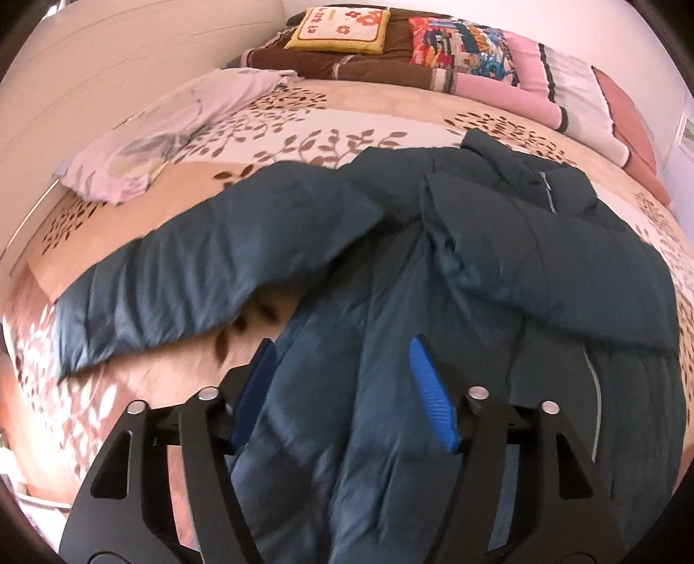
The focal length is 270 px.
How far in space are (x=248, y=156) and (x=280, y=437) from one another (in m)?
0.384

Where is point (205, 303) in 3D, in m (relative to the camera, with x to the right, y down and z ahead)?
(-0.104, 0.020, 0.183)

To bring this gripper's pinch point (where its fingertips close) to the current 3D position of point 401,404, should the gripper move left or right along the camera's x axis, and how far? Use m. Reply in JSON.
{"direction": "right", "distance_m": 0.033}

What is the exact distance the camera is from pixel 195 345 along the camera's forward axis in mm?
189

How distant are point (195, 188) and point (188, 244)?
16.0 centimetres

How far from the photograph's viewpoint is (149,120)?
0.401m

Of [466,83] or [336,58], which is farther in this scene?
[336,58]

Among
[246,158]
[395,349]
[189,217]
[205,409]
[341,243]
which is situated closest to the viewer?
[205,409]

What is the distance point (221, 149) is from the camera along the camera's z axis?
0.392m

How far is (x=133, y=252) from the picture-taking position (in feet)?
0.736

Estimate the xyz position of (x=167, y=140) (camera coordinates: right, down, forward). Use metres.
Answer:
(-0.344, -0.270, 0.387)

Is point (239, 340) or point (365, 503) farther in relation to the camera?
point (239, 340)

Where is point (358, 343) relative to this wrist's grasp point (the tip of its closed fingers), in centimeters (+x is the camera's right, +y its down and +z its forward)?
(1.1, 0.6, 2.7)

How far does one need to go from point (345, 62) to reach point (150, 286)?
855 mm

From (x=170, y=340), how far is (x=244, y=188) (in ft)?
0.520

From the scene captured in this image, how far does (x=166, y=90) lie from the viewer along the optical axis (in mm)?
558

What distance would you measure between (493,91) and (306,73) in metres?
0.597

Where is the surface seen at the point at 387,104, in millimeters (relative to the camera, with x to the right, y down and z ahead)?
(105, -389, 499)

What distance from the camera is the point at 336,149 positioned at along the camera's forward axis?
14.16 inches

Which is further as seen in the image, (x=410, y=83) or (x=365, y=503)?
(x=410, y=83)

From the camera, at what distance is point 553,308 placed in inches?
6.38

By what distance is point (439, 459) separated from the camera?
4.39 inches

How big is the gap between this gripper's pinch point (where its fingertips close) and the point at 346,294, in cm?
5.4

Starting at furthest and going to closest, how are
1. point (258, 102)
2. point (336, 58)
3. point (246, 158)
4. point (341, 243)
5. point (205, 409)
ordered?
1. point (336, 58)
2. point (258, 102)
3. point (246, 158)
4. point (341, 243)
5. point (205, 409)

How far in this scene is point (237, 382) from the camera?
0.257 feet

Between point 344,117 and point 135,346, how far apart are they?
0.497 meters

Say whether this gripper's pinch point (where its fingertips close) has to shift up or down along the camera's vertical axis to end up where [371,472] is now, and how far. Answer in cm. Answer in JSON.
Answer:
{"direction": "down", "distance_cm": 7.1}
